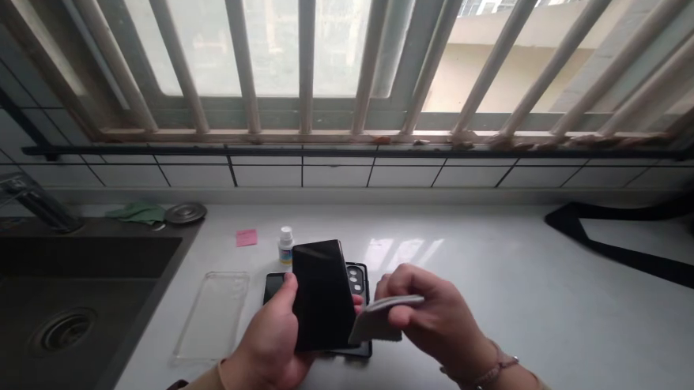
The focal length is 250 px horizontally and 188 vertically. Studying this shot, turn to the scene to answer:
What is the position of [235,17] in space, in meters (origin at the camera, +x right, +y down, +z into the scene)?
(-0.159, -0.341, 0.330)

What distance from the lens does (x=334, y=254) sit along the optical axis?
350 millimetres

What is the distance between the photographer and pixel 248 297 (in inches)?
14.89

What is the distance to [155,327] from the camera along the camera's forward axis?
1.044ft

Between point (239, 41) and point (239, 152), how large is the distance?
239 mm

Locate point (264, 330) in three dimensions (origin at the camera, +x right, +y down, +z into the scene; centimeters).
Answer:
(-8.5, 18.4, 25.3)

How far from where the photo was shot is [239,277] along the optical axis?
405 mm

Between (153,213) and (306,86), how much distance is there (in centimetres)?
46.1

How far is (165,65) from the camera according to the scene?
4667mm

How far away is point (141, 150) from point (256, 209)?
285 millimetres

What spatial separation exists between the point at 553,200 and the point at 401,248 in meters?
0.416

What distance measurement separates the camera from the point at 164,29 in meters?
0.318

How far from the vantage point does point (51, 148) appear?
401 mm

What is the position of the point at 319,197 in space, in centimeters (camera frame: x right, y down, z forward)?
(-6.5, 0.8, 57.2)

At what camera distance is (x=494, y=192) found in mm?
645

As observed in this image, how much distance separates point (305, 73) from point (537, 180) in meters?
0.609

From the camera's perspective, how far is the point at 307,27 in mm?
349

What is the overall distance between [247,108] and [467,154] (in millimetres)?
451
